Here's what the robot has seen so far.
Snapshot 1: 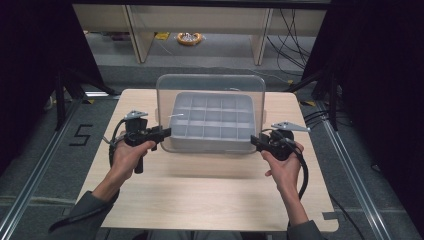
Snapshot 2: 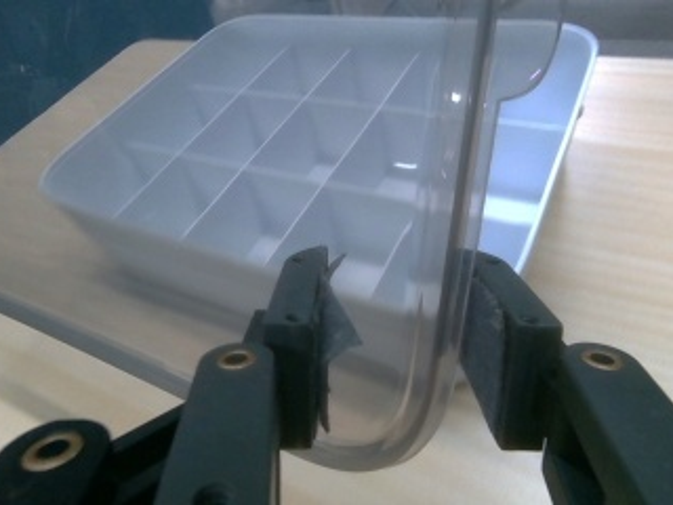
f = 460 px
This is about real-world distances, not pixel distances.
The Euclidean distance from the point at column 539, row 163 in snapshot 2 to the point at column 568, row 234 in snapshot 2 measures 0.05m.
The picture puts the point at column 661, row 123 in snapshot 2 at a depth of 0.33m.
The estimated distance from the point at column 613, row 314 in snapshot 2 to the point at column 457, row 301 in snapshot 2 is 0.20m.
